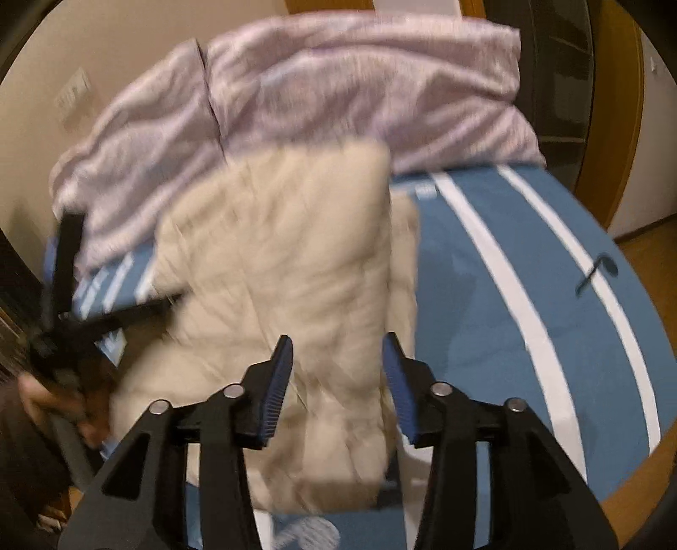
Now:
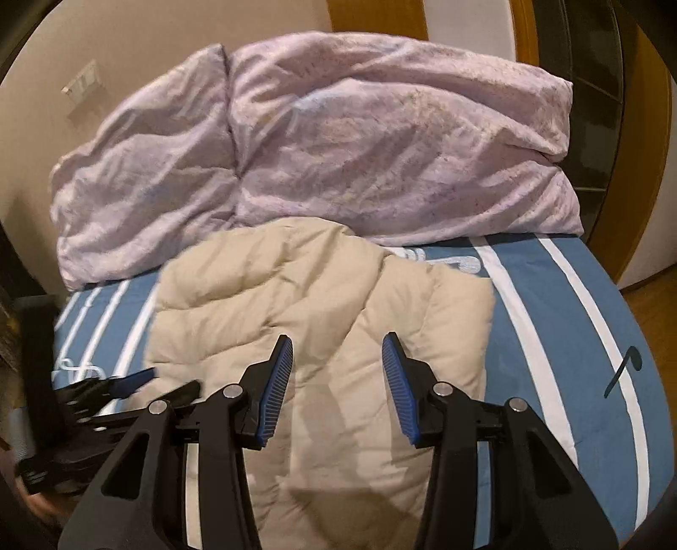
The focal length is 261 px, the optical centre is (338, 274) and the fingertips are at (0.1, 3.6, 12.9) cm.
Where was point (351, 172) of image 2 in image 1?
[312, 125]
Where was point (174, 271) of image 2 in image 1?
[171, 219]
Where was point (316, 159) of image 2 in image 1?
[282, 120]
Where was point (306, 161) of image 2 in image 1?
[274, 123]
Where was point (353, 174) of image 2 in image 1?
[314, 126]
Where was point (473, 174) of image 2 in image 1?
[416, 114]
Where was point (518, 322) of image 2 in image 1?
[475, 232]
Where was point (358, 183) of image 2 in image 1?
[319, 133]
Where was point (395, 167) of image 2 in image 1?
[347, 115]
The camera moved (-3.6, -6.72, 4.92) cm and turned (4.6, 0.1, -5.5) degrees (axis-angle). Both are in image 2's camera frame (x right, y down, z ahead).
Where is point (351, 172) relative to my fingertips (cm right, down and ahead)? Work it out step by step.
In image 1: (312, 125)
Lens distortion: too large to triangulate
Depth ≈ 30.9 cm
Right of the camera ≈ 1.7 cm
Down from the camera ≈ -12.7 cm
Offset = (right, down, depth) - fingertips = (1.7, -12.7, 30.9) - (0.1, 3.6, 12.9) = (1.6, -16.3, 18.0) cm
Between the fingers? no
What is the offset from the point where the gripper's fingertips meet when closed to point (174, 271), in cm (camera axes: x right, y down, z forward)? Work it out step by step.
In image 1: (171, 219)
Lens distortion: too large to triangulate
Depth ≈ 19.8 cm
Right of the camera ≈ -14.5 cm
Down from the camera ≈ -0.2 cm
Offset = (right, down, depth) - fingertips = (-14.5, -0.2, 19.8) - (0.1, 3.6, 12.9) = (-14.6, -3.8, 6.9) cm
Between the fingers? no
